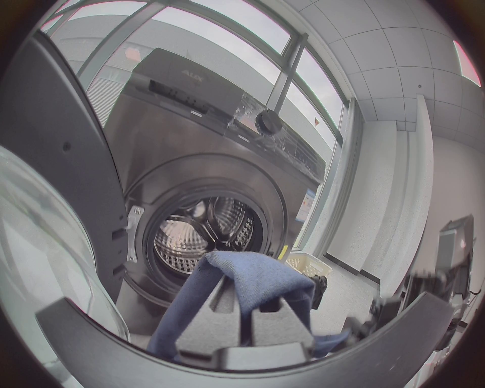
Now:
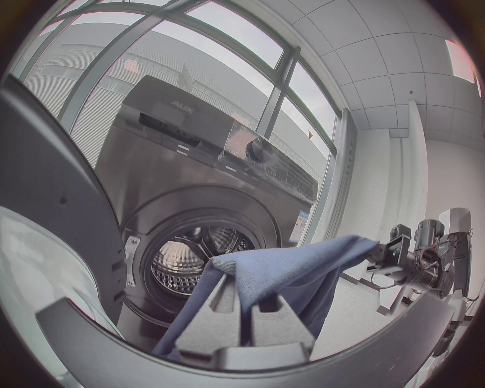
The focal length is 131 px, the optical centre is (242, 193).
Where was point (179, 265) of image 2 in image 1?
[182, 247]
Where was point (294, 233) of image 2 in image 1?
[301, 212]
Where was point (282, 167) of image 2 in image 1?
[290, 141]
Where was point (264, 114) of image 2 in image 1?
[270, 98]
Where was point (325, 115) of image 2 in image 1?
[332, 103]
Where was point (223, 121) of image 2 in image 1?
[233, 91]
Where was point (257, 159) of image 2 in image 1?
[266, 130]
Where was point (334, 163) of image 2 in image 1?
[339, 153]
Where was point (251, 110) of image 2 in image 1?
[257, 95]
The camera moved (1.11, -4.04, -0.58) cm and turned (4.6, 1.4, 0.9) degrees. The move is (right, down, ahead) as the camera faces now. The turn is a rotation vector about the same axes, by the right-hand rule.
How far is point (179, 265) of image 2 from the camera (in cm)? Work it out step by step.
In image 1: (182, 247)
Lens distortion: too large to triangulate
Estimated depth ≈ 51.6 cm
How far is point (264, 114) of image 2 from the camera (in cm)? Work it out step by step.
In image 1: (270, 98)
Lens distortion: too large to triangulate
Estimated depth ≈ 115.4 cm
